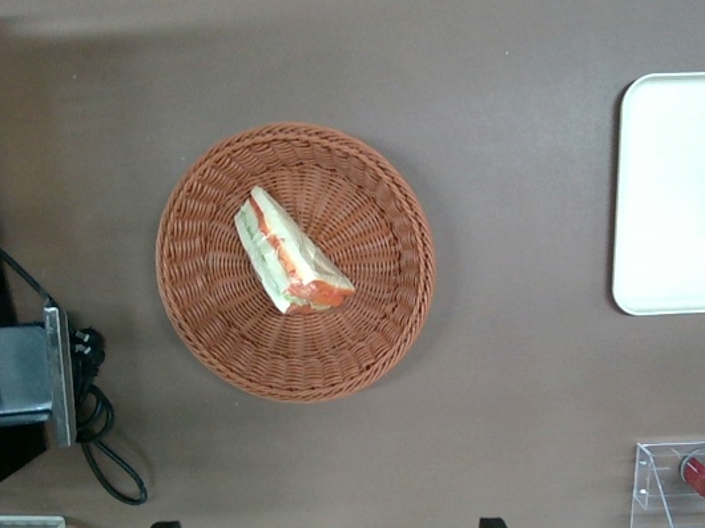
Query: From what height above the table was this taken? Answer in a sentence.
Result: It's 60.1 centimeters up.
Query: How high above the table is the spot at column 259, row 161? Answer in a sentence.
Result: It's 3.8 centimeters up.
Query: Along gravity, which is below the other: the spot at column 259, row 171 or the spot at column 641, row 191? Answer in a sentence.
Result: The spot at column 641, row 191 is lower.
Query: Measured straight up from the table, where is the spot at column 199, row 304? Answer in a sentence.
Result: Its height is 4.2 centimeters.
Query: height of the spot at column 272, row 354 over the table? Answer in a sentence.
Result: Its height is 2.6 centimeters.
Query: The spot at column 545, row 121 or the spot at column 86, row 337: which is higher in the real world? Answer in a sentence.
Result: It's the spot at column 86, row 337.
